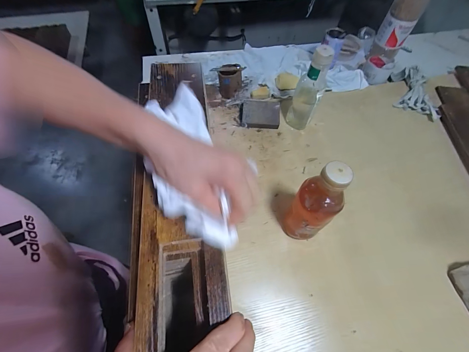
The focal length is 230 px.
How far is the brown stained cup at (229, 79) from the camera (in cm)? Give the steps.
Edges: (229, 64), (229, 99)
Physical span ≈ 10.1 cm
Apparent span = 99 - 64 = 35 px
Depth = focal length * physical span / apparent span = 230 * 10.1 / 35 = 66.4 cm
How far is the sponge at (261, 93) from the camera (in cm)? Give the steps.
Edges: (250, 92), (270, 92)
Physical span ≈ 5.6 cm
Apparent span = 270 - 250 = 20 px
Depth = focal length * physical span / apparent span = 230 * 5.6 / 20 = 64.4 cm
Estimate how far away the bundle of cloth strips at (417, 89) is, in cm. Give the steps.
Edges: (412, 65), (433, 121)
Physical span ≈ 18.0 cm
Apparent span = sqrt((433 - 412)^2 + (121 - 65)^2) = 60 px
Depth = focal length * physical span / apparent span = 230 * 18.0 / 60 = 69.0 cm
